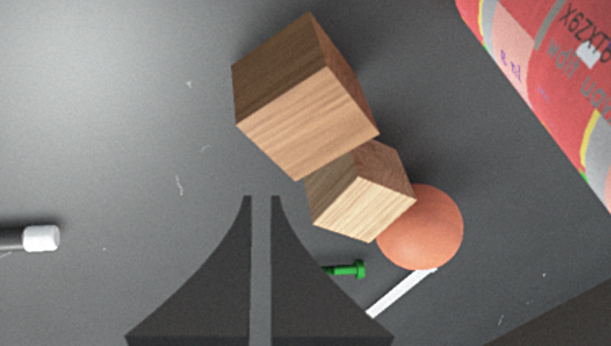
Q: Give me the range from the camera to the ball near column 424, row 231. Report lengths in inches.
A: Depth: 9.4 inches.
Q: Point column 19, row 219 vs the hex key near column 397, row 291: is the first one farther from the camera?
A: No.
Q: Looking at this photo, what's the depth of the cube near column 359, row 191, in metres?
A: Around 0.216 metres.
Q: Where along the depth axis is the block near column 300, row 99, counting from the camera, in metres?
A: Roughly 0.172 metres from the viewpoint.
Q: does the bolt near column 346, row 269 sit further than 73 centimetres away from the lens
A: No.
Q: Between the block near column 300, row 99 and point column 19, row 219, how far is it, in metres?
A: Best guess: 0.163 metres.
